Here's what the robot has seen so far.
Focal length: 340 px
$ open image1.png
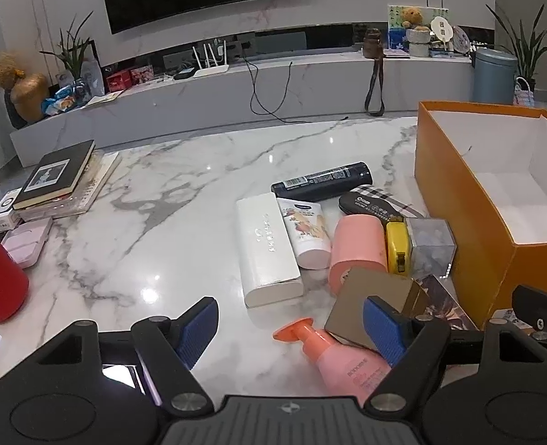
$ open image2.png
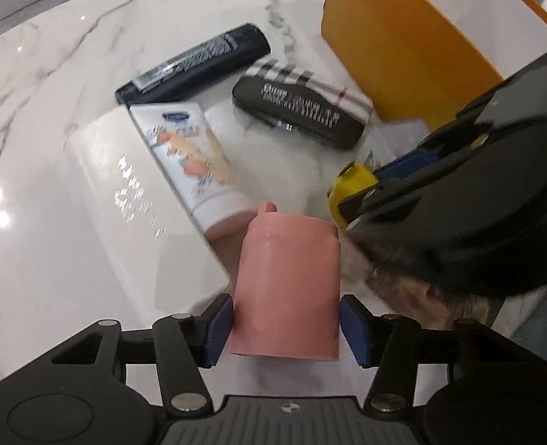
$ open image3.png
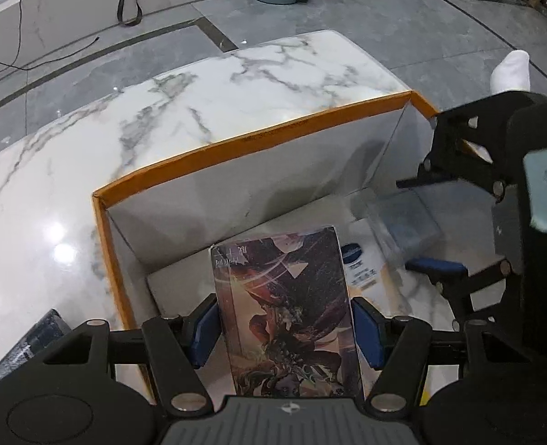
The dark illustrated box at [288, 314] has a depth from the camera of 14.0 cm.
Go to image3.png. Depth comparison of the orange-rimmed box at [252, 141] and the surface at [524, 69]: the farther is the surface at [524, 69].
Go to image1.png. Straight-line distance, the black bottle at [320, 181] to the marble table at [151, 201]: 27.0 cm.
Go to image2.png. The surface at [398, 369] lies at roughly 7.2 cm from the camera.
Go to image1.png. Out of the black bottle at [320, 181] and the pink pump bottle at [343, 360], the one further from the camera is the black bottle.
